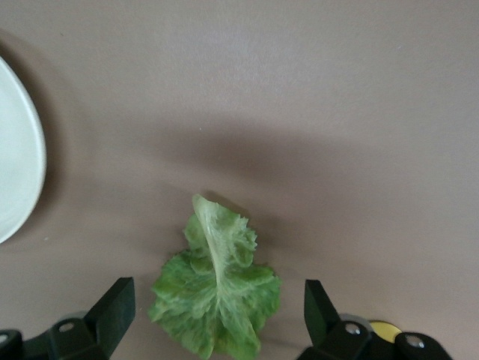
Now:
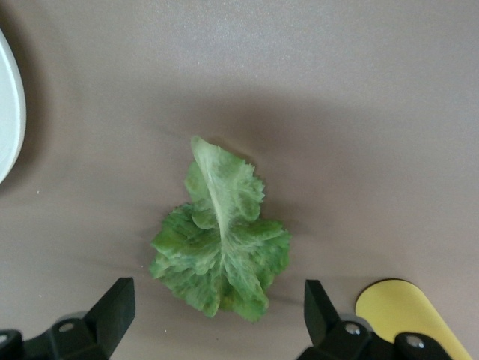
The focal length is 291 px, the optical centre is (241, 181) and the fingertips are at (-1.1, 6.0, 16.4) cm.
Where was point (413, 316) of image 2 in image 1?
out of view
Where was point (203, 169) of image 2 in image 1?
[203, 222]
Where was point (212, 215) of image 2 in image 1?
[209, 262]
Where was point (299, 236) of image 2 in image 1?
[289, 281]
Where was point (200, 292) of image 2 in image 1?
[195, 335]
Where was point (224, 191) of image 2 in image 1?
[221, 242]
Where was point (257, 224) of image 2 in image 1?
[250, 270]
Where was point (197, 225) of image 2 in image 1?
[195, 271]
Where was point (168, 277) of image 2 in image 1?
[165, 320]
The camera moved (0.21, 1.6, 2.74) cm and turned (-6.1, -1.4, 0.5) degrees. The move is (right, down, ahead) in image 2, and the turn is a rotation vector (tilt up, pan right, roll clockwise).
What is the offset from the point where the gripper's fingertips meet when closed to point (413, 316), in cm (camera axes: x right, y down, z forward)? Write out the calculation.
Same point in image 1: out of view, so can't triangulate
Depth by eye: about 21.0 cm
Right of the camera: about 12.6 cm
Down from the camera: about 9.9 cm
From the fingertips = (right, down, depth) - fingertips = (12.6, 9.9, 21.0) - (-1.1, 6.0, 16.4) = (13.7, 3.9, 4.6) cm
Would closing now pinch that exact spot? no
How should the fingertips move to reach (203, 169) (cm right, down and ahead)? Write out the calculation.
Same point in image 1: (203, 222)
Lens distortion: small
Corrected for the turn = (203, 222) rotated by (6.1, 1.4, -0.5) degrees = (211, 191)
Parallax in y = 191 - 169 = 22 px
Pixels from centre = 191 - 181 = 10 px
Depth = (focal length * move down - pixels from centre * move ahead) / parallax = (291 * 1.6 - 10 * 2.74) / 22 = (465.6 - 27.4) / 22 = 438.2 / 22 = 19.9 cm
Right of the camera = (x - centre x) * depth / focal length = (203 - 241) * 19.9 / 291 = -2.6 cm
Down from the camera = (y - centre y) * depth / focal length = (169 - 181) * 19.9 / 291 = -0.8 cm
From the fingertips = (right, down, depth) - fingertips = (-2.6, -0.8, 19.9) - (-1.1, 6.0, 16.4) = (-1.5, -6.8, 3.5) cm
Would closing now pinch that exact spot? no
